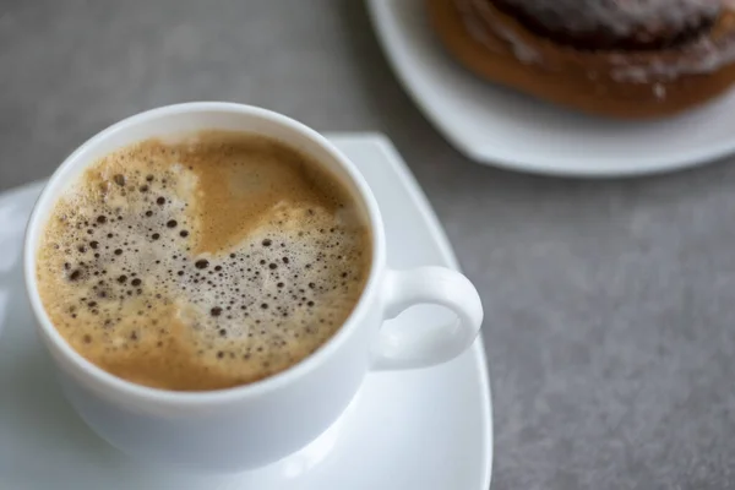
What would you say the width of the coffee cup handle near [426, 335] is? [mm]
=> 25
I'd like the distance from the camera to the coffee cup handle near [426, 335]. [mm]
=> 324
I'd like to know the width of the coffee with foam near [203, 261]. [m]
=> 0.079
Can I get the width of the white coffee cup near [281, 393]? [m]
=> 0.082
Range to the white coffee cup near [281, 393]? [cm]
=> 29.2
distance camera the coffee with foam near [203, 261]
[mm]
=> 321
